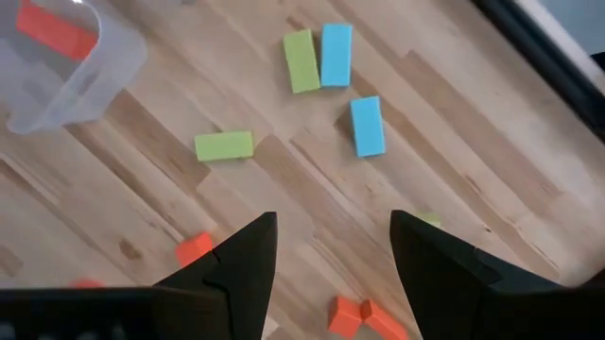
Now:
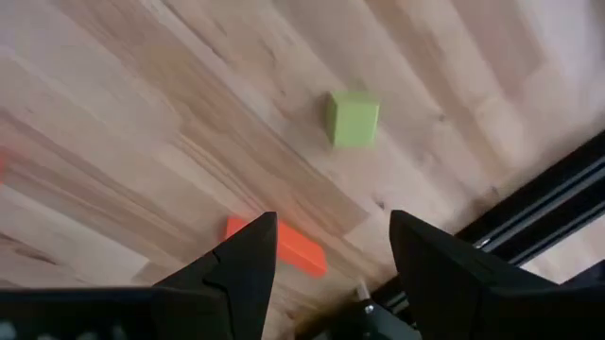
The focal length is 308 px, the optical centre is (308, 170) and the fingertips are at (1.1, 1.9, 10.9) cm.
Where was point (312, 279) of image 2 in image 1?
out of view
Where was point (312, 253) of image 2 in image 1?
[396, 328]
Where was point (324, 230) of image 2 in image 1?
[404, 313]
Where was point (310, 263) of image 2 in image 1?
[395, 335]
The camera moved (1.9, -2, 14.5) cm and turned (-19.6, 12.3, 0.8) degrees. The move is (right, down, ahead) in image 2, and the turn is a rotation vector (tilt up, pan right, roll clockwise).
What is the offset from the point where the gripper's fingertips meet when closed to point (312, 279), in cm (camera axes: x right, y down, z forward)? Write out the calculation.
Same point in image 1: out of view, so can't triangulate
Depth by eye ≈ 31.6 cm
Right of the camera = (x − centre x) × depth / focal length = (312 − 308) × 31.6 / 308 = 0.4 cm
Down from the camera = (y − centre y) × depth / focal length = (279 − 170) × 31.6 / 308 = 11.2 cm
From the fingertips = (right, down, depth) − fingertips = (0.4, 11.2, 31.6) − (1.1, 1.9, 10.9) = (-0.7, 9.3, 20.7) cm
Between the fingers? no
